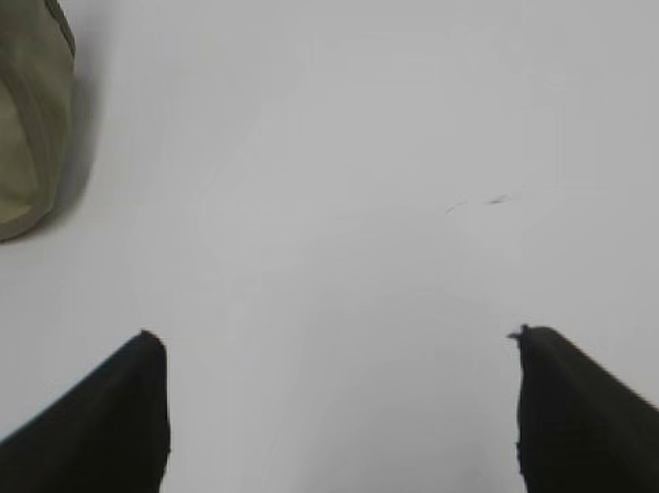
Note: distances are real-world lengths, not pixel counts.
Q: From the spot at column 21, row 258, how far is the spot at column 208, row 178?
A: Somewhere around 11.4 cm.
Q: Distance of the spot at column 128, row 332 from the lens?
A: 35.6 cm, roughly.
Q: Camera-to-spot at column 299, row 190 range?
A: 39.9 cm or so.
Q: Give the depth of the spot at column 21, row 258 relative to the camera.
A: That's 38.6 cm.
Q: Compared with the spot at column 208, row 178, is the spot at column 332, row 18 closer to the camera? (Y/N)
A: N
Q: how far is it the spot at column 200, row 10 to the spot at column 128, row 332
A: Estimated: 26.0 cm.
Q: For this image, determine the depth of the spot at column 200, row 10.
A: It's roughly 49.6 cm from the lens.
